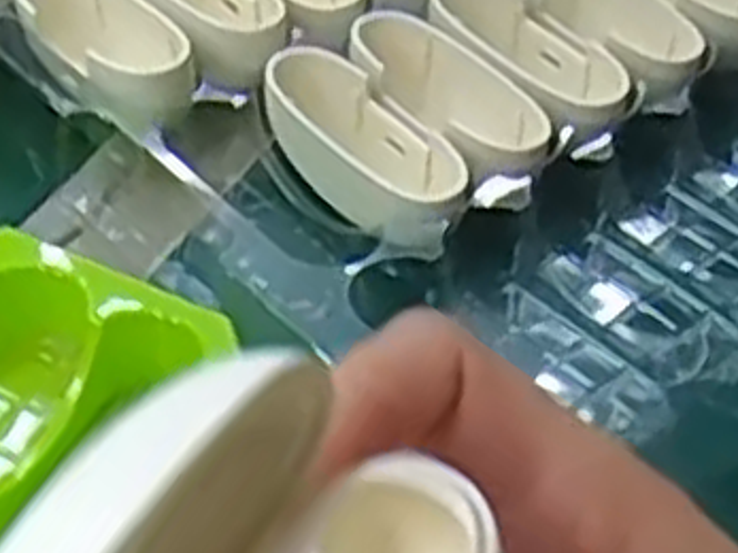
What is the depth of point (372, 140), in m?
0.359
